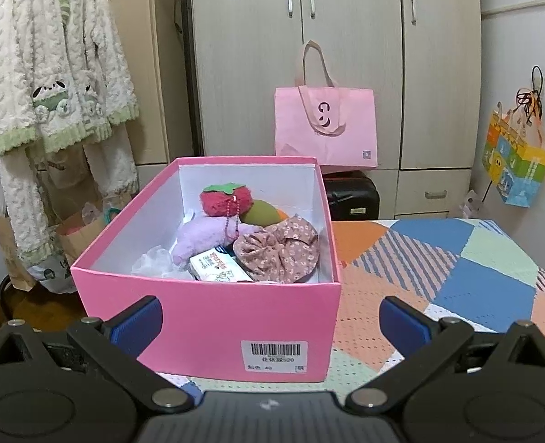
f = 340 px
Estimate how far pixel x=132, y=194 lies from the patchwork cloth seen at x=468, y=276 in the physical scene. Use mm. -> 1225
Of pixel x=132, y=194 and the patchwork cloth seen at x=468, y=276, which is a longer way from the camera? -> pixel x=132, y=194
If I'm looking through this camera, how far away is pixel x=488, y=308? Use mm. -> 325
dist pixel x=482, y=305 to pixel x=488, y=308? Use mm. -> 10
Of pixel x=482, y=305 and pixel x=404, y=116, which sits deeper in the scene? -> pixel x=404, y=116
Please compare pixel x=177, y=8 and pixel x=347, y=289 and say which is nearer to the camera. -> pixel x=347, y=289
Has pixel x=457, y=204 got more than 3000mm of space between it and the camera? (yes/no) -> No
